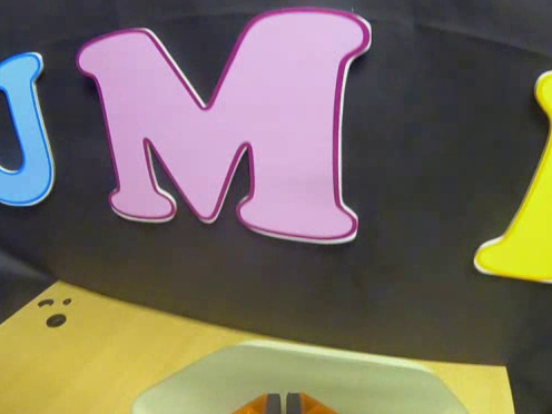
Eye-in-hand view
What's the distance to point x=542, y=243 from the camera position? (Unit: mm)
I'd estimate 352 millimetres.
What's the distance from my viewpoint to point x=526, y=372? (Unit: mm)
493 millimetres from the camera.
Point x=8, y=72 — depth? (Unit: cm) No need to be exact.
42 centimetres from the camera.
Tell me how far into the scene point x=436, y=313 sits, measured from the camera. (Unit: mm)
478 millimetres or so.
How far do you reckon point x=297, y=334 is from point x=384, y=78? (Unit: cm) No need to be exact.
Close to 51 centimetres.
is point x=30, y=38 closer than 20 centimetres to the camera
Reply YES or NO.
NO
